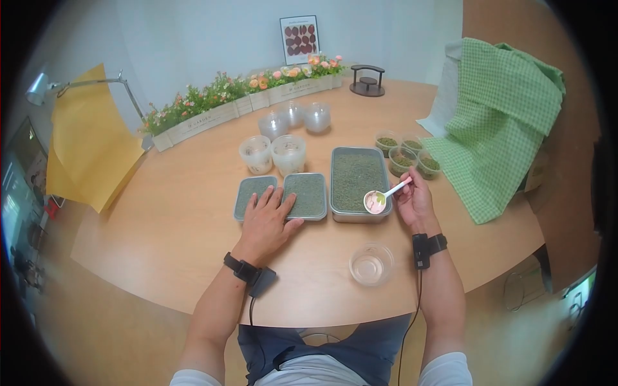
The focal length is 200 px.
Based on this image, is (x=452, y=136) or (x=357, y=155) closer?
(x=357, y=155)

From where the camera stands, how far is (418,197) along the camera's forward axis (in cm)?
36.8

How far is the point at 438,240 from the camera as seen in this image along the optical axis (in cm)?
31.9

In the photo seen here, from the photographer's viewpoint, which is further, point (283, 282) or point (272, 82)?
point (272, 82)

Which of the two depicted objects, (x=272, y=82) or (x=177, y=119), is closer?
(x=177, y=119)

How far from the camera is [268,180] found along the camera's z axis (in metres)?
0.53

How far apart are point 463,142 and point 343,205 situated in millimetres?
581

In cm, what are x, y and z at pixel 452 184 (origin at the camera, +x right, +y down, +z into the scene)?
(47.0, -0.9, 49.9)

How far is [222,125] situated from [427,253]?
0.88 metres

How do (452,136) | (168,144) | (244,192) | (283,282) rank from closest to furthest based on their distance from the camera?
(283,282)
(244,192)
(452,136)
(168,144)

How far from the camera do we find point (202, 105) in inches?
27.80

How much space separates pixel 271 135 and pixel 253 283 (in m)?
0.48

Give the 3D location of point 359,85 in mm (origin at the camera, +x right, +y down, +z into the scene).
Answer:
(291, -535, 921)

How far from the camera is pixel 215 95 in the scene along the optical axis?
0.67 meters

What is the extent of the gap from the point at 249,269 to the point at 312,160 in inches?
16.20

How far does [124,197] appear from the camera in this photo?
543 mm

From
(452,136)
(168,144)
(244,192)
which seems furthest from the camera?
(168,144)

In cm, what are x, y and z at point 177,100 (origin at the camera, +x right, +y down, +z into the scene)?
(-54.9, -37.4, 66.9)

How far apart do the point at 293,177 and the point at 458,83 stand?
2.364 feet

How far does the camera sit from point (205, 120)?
0.77 m

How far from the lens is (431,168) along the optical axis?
0.50 metres

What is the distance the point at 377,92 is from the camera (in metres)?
0.94

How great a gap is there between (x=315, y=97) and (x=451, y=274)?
91.1cm
